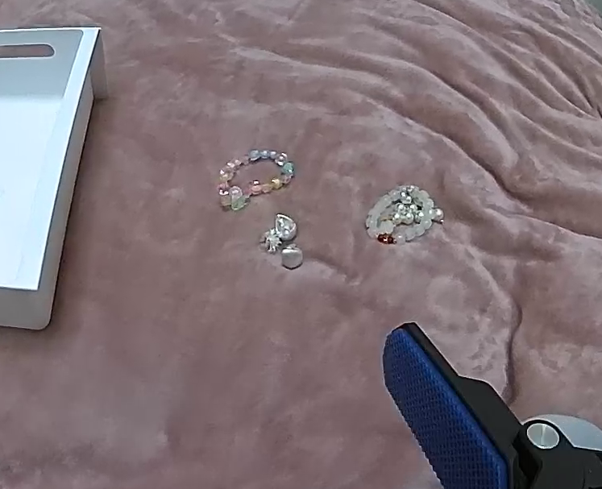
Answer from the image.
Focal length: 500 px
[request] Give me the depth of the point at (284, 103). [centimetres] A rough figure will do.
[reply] That's 52cm.
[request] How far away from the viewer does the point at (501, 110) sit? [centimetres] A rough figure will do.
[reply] About 53cm.
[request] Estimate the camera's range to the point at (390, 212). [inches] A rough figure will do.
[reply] It's about 18in away.
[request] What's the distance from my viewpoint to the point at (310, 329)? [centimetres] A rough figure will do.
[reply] I'd estimate 39cm.
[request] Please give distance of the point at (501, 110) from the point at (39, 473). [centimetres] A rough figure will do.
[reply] 58cm
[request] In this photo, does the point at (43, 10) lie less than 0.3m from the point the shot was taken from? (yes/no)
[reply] no
